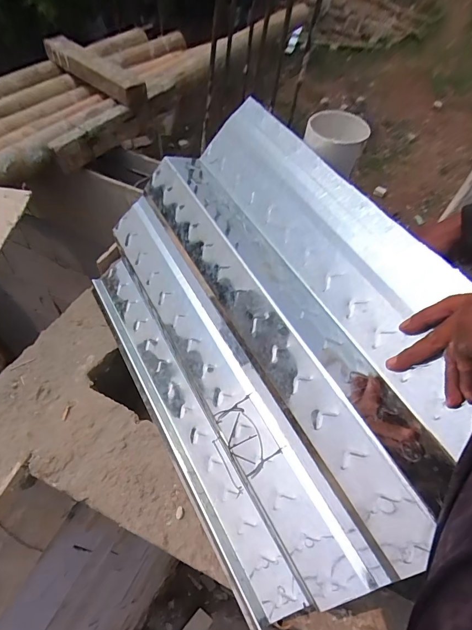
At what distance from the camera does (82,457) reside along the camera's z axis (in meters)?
0.46

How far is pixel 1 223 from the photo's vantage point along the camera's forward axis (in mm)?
605

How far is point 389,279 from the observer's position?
1.305ft

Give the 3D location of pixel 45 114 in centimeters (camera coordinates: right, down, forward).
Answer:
(-45.4, -44.7, 93.1)

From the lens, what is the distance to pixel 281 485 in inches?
13.72

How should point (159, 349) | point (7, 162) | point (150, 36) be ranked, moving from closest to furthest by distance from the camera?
point (159, 349) → point (7, 162) → point (150, 36)

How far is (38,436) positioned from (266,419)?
344 millimetres

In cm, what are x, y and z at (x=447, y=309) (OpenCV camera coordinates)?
(18.7, 0.3, 34.7)

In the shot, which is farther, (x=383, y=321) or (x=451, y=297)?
(x=383, y=321)

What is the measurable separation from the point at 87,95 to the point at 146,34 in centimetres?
37.0

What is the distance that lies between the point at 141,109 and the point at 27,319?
1204 millimetres

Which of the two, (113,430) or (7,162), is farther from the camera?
(7,162)

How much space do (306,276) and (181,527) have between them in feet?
1.17

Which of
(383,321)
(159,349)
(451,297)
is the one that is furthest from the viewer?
(159,349)

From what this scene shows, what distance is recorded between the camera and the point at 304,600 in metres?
0.34

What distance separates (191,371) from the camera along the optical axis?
45.0 cm

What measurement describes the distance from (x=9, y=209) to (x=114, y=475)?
485 millimetres

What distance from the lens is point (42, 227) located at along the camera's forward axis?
3.702 feet

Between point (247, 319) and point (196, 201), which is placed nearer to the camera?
point (247, 319)

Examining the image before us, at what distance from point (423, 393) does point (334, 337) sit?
0.329 feet

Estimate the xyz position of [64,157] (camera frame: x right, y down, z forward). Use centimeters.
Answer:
(-37.5, -32.0, 83.8)

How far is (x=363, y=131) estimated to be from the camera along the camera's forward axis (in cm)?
51.2

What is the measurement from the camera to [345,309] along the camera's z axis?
41.4 centimetres
